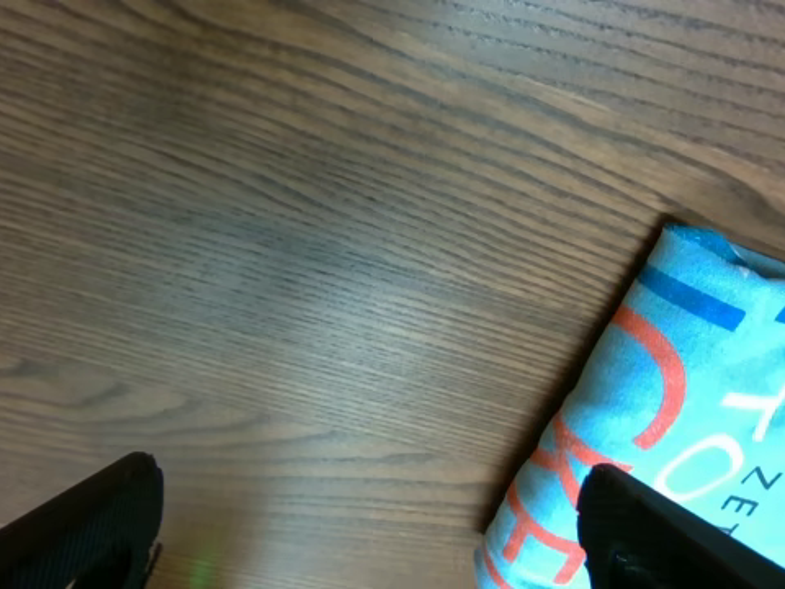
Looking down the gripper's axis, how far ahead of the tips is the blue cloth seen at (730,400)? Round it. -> 8 cm.
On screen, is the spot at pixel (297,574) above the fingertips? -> No.
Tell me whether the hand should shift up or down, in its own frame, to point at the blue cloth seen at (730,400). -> Down.
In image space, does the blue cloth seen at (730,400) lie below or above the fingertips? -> Above.
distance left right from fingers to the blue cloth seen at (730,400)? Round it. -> Right 13 cm.
